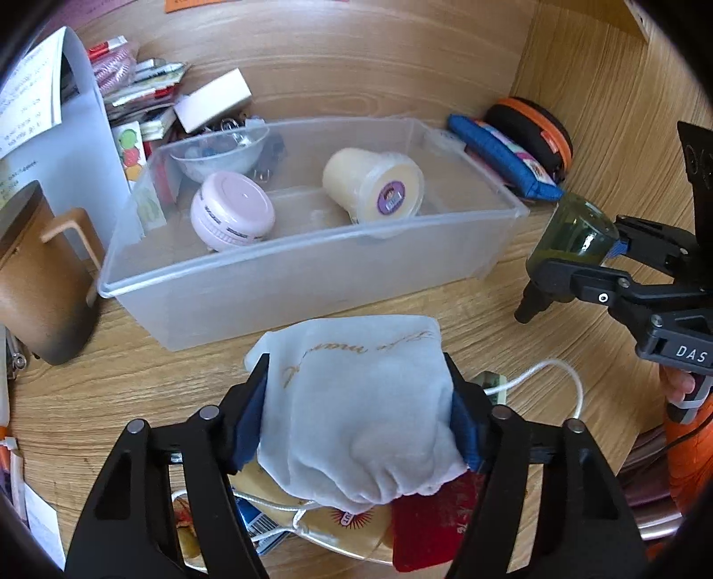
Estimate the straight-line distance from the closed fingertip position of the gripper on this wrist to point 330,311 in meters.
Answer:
0.054

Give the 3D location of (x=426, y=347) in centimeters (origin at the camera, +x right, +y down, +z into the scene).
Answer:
(2.7, 2.3, 10.3)

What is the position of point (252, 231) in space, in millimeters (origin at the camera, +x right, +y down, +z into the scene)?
(-68, -37, 166)

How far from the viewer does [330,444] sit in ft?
0.238

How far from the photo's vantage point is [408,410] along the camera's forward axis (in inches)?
3.20

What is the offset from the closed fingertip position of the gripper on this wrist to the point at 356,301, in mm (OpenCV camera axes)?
(0, -27, 49)

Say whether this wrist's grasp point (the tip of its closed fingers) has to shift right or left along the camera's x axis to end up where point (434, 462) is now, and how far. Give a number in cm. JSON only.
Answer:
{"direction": "right", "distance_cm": 2.4}

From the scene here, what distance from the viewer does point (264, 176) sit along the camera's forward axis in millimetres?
237

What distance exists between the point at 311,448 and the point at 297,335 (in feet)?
0.161

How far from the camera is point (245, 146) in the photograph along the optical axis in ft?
0.666

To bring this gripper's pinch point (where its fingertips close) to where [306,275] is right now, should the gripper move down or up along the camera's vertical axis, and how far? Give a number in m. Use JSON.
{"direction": "up", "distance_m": 0.041}

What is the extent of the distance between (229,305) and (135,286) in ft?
0.169

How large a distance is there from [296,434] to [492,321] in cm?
17.2

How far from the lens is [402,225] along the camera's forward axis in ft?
0.423

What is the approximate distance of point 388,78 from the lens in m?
0.287

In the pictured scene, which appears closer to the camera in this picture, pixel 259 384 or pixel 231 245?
pixel 259 384

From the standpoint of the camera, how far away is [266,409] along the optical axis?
0.087 meters

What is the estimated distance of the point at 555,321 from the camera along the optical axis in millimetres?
203

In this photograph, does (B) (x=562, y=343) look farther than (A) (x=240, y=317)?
Yes

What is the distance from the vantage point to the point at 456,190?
8.65 inches

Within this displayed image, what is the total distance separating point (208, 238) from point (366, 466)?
155 mm

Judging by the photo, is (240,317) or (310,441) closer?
(310,441)

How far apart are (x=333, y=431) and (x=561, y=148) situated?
421 millimetres

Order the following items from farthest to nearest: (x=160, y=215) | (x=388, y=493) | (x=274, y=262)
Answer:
(x=160, y=215)
(x=274, y=262)
(x=388, y=493)

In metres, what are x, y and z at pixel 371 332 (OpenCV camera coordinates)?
(0.006, 0.018, 0.111)

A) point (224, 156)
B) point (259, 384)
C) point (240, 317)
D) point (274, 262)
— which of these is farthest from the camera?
point (224, 156)

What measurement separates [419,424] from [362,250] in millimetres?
86
